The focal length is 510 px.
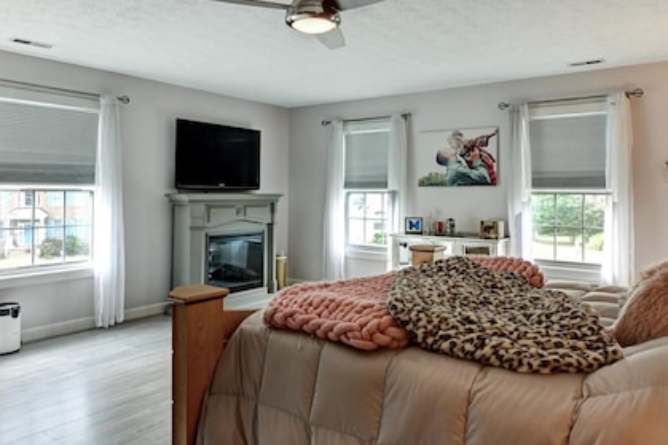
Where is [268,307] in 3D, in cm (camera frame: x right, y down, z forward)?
(-26, 34, 212)

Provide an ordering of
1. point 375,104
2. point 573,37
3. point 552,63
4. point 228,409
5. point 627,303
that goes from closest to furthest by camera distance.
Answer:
point 627,303, point 228,409, point 573,37, point 552,63, point 375,104

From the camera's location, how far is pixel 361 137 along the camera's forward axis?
21.1ft

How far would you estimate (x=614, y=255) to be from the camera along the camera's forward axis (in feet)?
15.1

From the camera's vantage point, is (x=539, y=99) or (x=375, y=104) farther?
(x=375, y=104)

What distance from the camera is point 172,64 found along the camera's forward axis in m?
4.62

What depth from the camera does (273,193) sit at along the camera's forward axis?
21.1 ft

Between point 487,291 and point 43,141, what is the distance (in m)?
4.17

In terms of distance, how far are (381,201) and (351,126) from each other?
104 cm

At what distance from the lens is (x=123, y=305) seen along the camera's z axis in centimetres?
520

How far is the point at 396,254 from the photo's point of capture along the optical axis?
589cm

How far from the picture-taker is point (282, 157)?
7032 millimetres

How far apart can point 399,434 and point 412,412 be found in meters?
0.09

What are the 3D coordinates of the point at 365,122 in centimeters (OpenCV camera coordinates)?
(41, -127, 627)

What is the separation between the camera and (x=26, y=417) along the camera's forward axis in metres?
3.11

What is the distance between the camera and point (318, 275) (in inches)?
270

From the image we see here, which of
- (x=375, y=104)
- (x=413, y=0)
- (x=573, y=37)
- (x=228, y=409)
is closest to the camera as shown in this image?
(x=228, y=409)

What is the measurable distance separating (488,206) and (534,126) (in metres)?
0.98

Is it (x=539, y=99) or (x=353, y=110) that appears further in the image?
(x=353, y=110)

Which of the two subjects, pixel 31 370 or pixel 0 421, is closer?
pixel 0 421

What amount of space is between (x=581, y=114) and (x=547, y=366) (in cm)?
407

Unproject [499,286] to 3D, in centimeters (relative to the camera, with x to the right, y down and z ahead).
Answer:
(76, 29, 231)

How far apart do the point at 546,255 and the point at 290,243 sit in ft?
11.3
